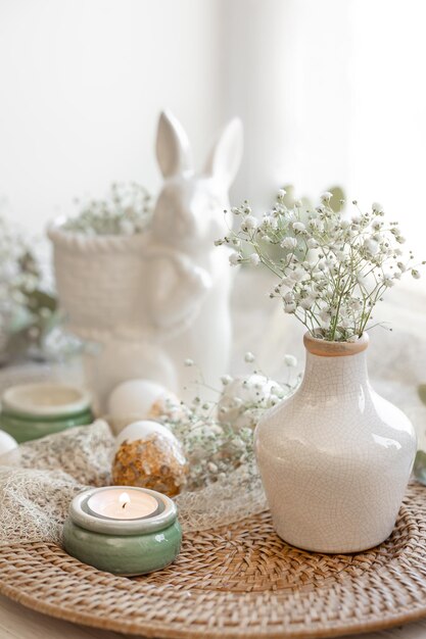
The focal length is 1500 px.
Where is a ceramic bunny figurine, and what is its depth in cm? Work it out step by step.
Location: (157, 276)
Edges: (100, 408), (233, 120)
Size in the image = sqrt((233 - 100)**2 + (408 - 120)**2) = 317 px
Real size ~ 24.5 cm
Depth = focal length * real size / size in the image = 1500 * 24.5 / 317 = 115.9 cm
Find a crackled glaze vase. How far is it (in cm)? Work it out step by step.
Location: (334, 454)
Edges: (334, 550), (336, 342)
Size in the image = sqrt((336 - 334)**2 + (550 - 342)**2) = 208 px
Real size ~ 12.5 cm
Depth = focal length * real size / size in the image = 1500 * 12.5 / 208 = 90.1 cm
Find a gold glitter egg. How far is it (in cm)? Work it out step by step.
Location: (149, 458)
Edges: (117, 436), (184, 483)
Size in the image = sqrt((184 - 117)**2 + (483 - 436)**2) = 82 px
Real size ~ 5.3 cm
Depth = focal length * real size / size in the image = 1500 * 5.3 / 82 = 97.0 cm
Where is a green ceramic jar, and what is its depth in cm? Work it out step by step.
Location: (122, 532)
Edges: (64, 525), (181, 537)
Size in the image = sqrt((181 - 64)**2 + (537 - 525)**2) = 118 px
Real size ~ 6.9 cm
Depth = focal length * real size / size in the image = 1500 * 6.9 / 118 = 87.7 cm
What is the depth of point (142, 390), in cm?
112.8
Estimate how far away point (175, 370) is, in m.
1.18
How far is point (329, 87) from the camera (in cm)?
151.6
